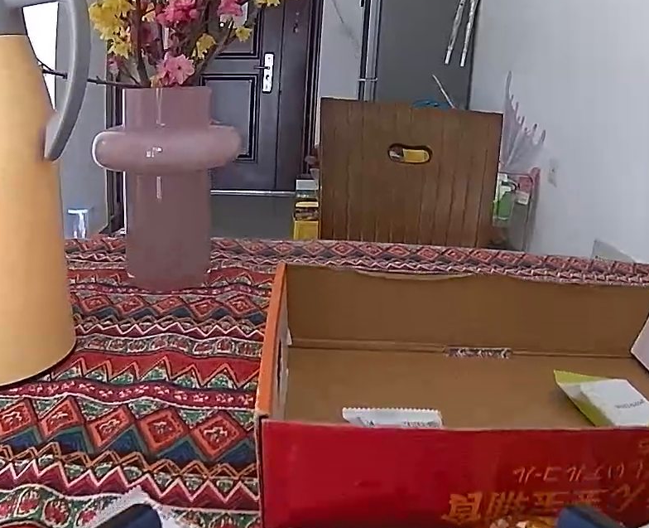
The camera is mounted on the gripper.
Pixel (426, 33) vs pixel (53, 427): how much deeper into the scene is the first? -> 2.69 m
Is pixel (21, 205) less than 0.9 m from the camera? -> yes
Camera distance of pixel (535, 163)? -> 2.19 m
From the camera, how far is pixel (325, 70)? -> 4.74 m
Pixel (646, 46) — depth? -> 1.40 m
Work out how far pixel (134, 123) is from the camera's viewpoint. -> 0.57 m
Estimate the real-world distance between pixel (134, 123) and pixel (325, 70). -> 4.40 m
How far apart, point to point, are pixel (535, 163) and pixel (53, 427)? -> 2.12 m
